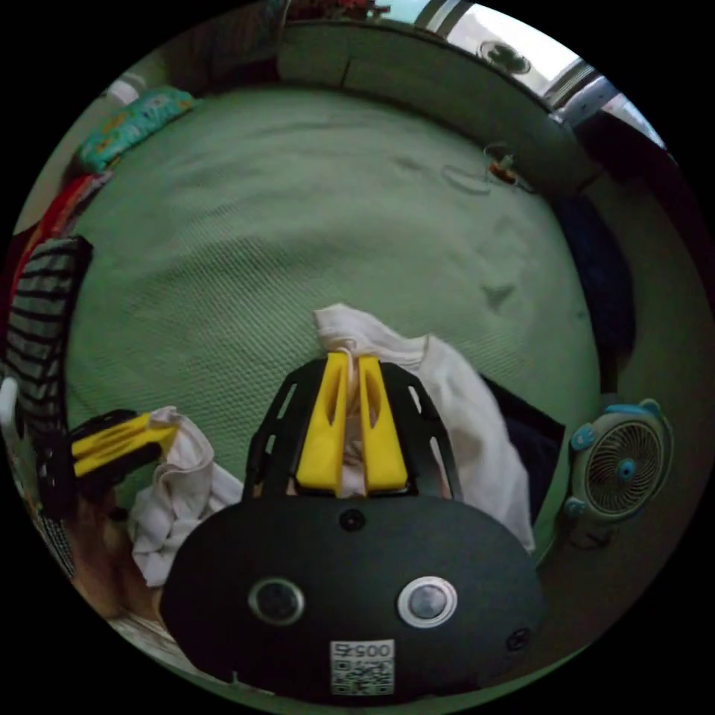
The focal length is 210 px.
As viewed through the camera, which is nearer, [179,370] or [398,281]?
[179,370]

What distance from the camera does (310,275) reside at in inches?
10.68

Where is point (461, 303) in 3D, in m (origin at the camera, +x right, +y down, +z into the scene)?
(0.172, -0.100, 0.325)

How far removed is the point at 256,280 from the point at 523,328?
50.2cm

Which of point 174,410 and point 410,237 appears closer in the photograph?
point 174,410

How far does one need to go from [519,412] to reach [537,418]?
54 mm

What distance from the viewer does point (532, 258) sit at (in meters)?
0.435

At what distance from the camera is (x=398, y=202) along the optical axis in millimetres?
341

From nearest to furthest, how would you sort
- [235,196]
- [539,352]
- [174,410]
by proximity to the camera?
[174,410] < [235,196] < [539,352]

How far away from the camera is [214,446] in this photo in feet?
0.706

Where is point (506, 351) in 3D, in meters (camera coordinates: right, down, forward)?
(0.274, -0.019, 0.336)

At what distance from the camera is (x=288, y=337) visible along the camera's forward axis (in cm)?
25.3

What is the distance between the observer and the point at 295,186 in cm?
29.4

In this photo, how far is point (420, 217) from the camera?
345 millimetres

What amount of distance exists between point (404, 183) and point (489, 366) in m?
0.425

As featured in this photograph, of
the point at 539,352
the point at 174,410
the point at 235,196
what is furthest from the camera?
the point at 539,352

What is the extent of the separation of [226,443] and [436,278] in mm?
395

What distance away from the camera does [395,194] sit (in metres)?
0.345

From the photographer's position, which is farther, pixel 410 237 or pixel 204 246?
pixel 410 237

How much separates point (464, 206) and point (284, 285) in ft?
1.561

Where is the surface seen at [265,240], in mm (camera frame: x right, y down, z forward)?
(-142, -180, 263)

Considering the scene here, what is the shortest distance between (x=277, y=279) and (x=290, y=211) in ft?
0.446

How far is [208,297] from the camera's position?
236mm
